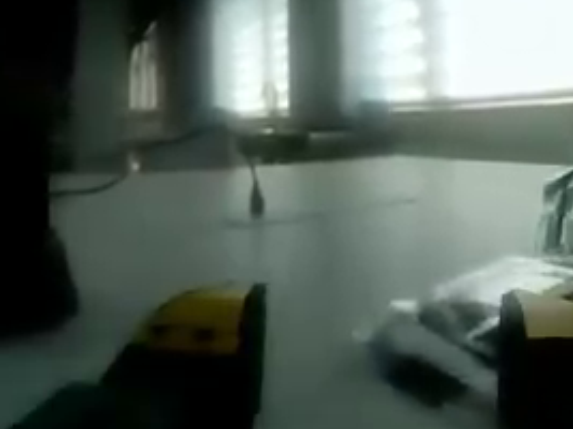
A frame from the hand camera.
[request] how far away is point column 327, row 339 from the camera in this shot
Reply in plain English.
[reply] The camera depth at point column 327, row 339 is 0.275 metres.
[request] Nearer to camera: point column 355, row 427, or point column 74, row 357? Reply in plain English.
[reply] Of point column 355, row 427 and point column 74, row 357, nearest the camera position is point column 355, row 427.
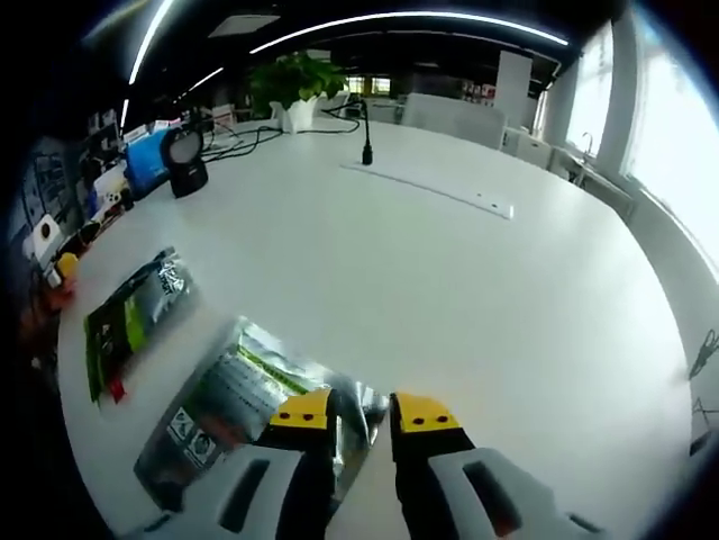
[request] how far away is point column 375, row 108 from the camera in this shot
Reply in plain English.
[reply] The camera depth at point column 375, row 108 is 3.301 metres.
